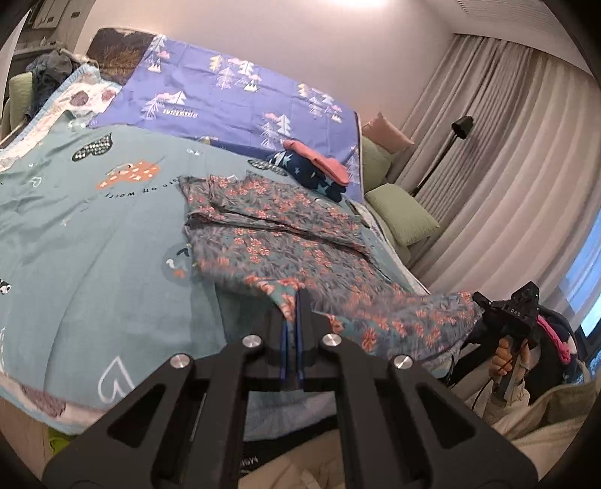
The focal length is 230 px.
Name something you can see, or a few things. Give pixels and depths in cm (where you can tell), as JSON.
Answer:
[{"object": "purple sheet", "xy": [233, 94], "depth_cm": 103.6}, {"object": "floral garment", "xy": [278, 240]}, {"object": "bed", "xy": [94, 233], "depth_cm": 24.2}, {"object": "black floor lamp", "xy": [460, 127], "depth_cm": 99.3}]

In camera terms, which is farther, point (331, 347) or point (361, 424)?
point (331, 347)

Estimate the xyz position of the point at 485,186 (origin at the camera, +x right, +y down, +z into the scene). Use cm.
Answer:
(118.6, -31.5, 100.8)

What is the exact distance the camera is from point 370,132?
1483 millimetres

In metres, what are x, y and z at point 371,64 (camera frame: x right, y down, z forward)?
(0.602, -1.288, 1.283)

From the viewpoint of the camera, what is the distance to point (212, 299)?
253 millimetres

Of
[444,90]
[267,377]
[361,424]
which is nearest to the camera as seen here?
[361,424]

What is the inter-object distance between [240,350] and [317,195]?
2.193 ft

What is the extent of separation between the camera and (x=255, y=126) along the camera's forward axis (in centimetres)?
101.0

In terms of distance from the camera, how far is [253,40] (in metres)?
1.03

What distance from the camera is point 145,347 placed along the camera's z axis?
0.17 metres

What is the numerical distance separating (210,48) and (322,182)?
1.16 metres

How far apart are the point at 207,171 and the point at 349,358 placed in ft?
1.71

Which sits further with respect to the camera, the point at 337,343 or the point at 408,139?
the point at 408,139

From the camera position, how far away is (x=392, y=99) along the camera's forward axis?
58.50 inches

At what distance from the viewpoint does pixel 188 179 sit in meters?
0.42

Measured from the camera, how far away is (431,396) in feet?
0.16

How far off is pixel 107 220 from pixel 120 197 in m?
0.07
